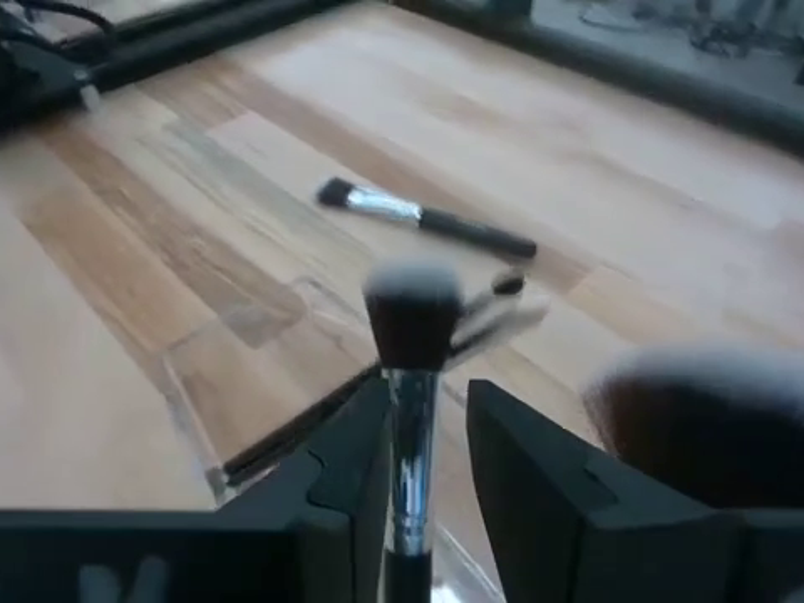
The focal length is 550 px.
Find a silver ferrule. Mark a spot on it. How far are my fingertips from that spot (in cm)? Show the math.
Where the fingertips would meet: pixel (430, 397), depth ~ 10.9 cm
Silver ferrule: pixel (414, 384), depth ~ 12.3 cm
Ahead = object depth - fingertip depth = 12.3 - 10.9 = 1.4 cm
Right of the fingertips ~ -0.2 cm
Down from the fingertips ~ -0.1 cm
Distance = sqrt(ahead**2 + right**2 + down**2) = sqrt(1.4**2 + (-0.2)**2 + (-0.1)**2) = 1.4 cm
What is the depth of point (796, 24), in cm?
245.9
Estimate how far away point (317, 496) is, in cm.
6.2
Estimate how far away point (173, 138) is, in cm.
37.0
